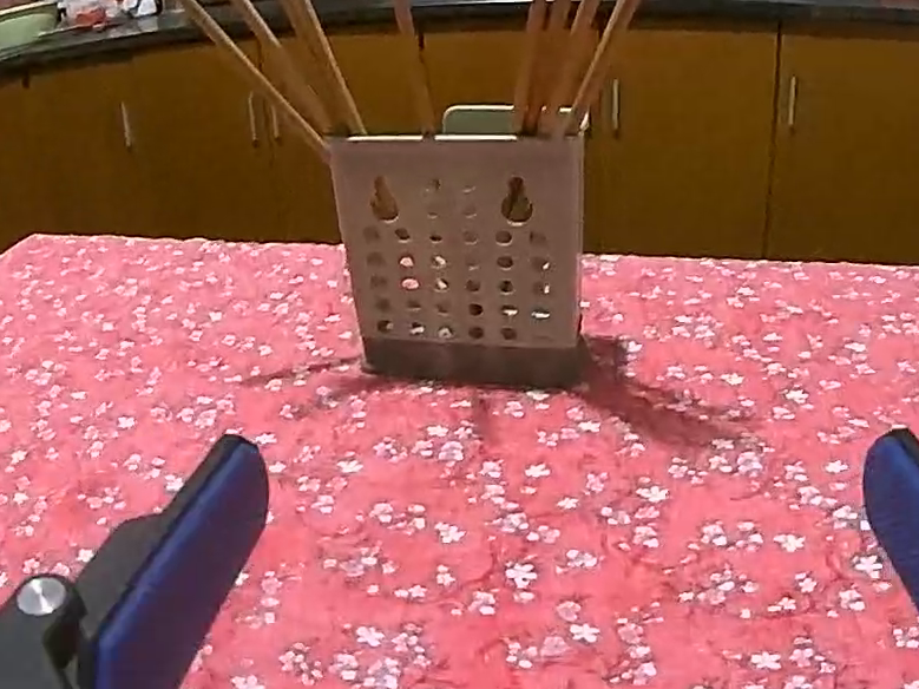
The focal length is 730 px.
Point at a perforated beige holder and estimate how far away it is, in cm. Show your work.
Position in the image: (463, 235)
Edges: (347, 259), (578, 261)
Size in pixels = √((578 − 347)² + (261 − 259)²) = 231 px
Actual size ≈ 12.7 cm
Depth = focal length × actual size / size in pixels = 730 × 12.7 / 231 = 40.1 cm
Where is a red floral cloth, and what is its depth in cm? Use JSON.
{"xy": [586, 677], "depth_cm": 22.4}
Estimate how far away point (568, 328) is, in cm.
39.3
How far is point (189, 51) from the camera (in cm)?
147.8
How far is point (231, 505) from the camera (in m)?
0.095
